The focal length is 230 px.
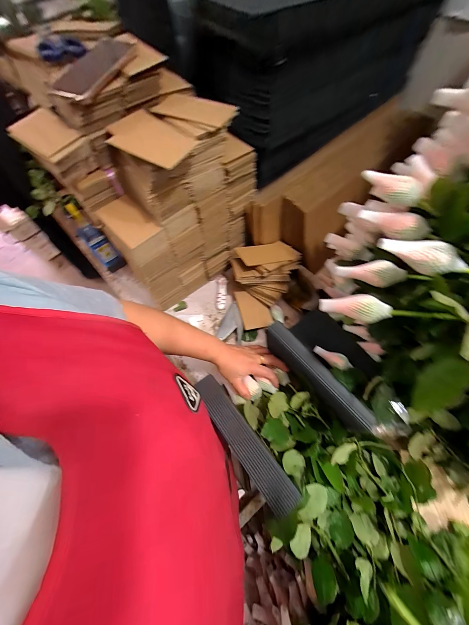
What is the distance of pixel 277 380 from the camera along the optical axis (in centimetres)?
46.4

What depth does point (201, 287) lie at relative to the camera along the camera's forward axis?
690mm

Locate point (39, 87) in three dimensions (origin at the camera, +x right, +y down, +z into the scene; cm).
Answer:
(-37.2, -43.1, 43.4)

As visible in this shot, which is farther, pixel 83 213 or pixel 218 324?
pixel 83 213

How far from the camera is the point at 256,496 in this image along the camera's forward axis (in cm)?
44.6

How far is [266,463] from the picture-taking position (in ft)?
1.079

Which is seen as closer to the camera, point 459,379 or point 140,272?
point 459,379

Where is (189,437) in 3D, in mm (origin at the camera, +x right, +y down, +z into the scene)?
(-38, 105, 191)

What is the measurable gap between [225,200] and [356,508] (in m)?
0.647

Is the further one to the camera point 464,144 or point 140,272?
point 140,272

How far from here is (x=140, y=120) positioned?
1.421ft

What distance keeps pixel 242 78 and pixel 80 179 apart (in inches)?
15.34

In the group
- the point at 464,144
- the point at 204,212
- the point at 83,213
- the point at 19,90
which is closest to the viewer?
the point at 464,144

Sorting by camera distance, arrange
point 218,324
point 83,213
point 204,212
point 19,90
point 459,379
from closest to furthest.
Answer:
point 459,379, point 204,212, point 218,324, point 83,213, point 19,90

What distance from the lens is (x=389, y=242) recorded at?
25.4cm

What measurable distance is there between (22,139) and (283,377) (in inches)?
25.45

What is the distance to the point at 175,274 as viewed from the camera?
1.892ft

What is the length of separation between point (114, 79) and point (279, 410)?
67.3cm

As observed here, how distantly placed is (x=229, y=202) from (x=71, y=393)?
20.06 inches

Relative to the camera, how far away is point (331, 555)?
1.245 ft

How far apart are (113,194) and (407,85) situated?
0.885 meters

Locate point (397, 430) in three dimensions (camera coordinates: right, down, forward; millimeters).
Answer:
(355, 256, 493)

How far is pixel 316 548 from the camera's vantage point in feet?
1.257
